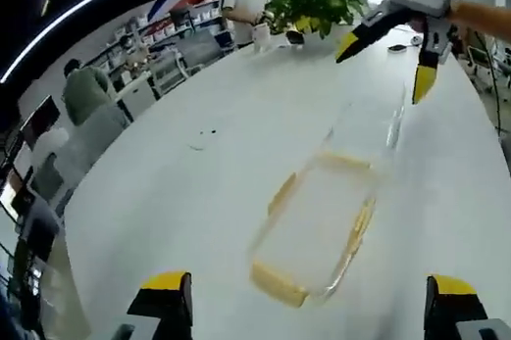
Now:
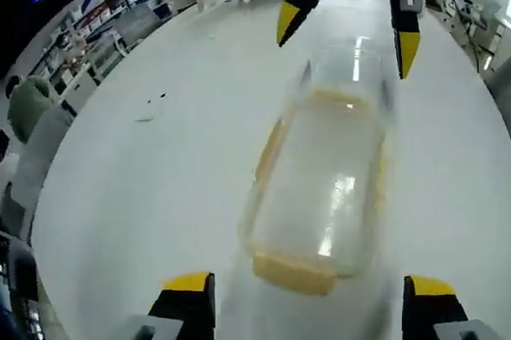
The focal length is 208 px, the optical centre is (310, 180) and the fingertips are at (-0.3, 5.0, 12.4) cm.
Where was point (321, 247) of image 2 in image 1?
[303, 269]
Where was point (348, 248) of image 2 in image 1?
[323, 273]
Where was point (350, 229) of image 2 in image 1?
[329, 261]
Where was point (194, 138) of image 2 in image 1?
[231, 171]
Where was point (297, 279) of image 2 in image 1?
[279, 288]
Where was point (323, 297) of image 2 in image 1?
[298, 308]
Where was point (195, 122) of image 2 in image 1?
[234, 158]
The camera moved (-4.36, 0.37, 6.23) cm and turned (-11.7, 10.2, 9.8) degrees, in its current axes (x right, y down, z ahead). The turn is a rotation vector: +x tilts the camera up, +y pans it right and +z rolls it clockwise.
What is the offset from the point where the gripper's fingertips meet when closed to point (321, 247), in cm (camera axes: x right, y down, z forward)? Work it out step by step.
Same point in image 1: (303, 269)
Lens distortion: small
Corrected for the turn = (303, 269) rotated by (11.7, -10.2, -9.8) degrees = (278, 226)
Disparity in x = 278 - 321 = -43 px
Pixels from centre = 278 - 310 = -32 px
Depth = (focal length * move right - pixels from centre * move ahead) / disparity = (208 * (-4.36) - (-32) * 6.23) / (-43) = (-906.88 - (-199.36)) / (-43) = -707.52 / (-43) = 16.5 cm
Right of the camera ≈ 0.9 cm
Down from the camera ≈ 5.5 cm
From the fingertips = (right, down, depth) - fingertips = (0.9, 5.5, 16.5) - (-0.3, 5.0, 12.4) = (1.2, 0.5, 4.1) cm
Between the fingers? no
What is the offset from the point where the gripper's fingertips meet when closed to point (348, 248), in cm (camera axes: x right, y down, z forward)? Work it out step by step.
Same point in image 1: (323, 273)
Lens distortion: small
Corrected for the turn = (323, 273) rotated by (11.7, -10.2, -9.8) degrees = (297, 226)
Disparity in x = 297 - 348 = -51 px
Pixels from centre = 297 - 310 = -13 px
Depth = (focal length * move right - pixels from centre * move ahead) / disparity = (208 * (-4.36) - (-13) * 6.23) / (-51) = (-906.88 - (-80.99)) / (-51) = -825.89 / (-51) = 16.2 cm
Right of the camera ≈ 3.1 cm
Down from the camera ≈ 5.6 cm
From the fingertips = (right, down, depth) - fingertips = (3.1, 5.6, 16.2) - (-0.3, 5.0, 12.4) = (3.4, 0.6, 3.8) cm
Between the fingers? no
